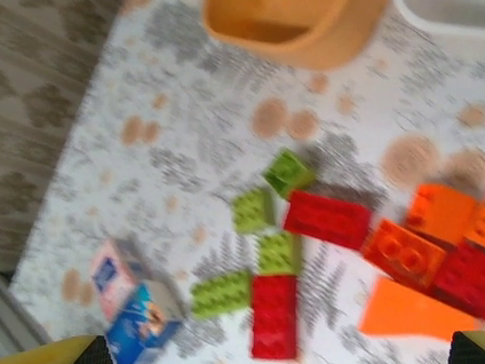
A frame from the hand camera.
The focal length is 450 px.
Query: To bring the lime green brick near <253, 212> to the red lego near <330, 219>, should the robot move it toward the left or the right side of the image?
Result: right
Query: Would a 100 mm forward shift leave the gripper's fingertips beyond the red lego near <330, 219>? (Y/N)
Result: N
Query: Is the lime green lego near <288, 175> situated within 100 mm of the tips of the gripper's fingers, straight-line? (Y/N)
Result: N
